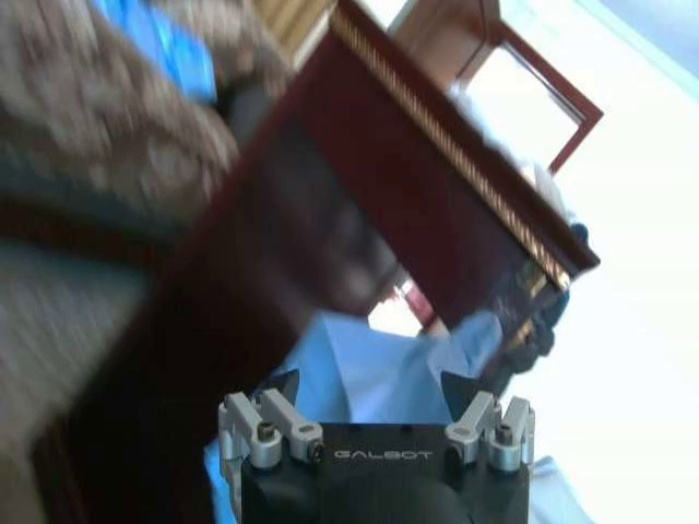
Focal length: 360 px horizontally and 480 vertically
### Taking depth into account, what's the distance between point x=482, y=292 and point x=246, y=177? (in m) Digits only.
0.371

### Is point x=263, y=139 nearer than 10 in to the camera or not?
nope

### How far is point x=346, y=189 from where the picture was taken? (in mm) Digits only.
509

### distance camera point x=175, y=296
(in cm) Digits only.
57.5

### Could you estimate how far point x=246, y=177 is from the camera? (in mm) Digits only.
558

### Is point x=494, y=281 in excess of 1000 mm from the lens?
nope

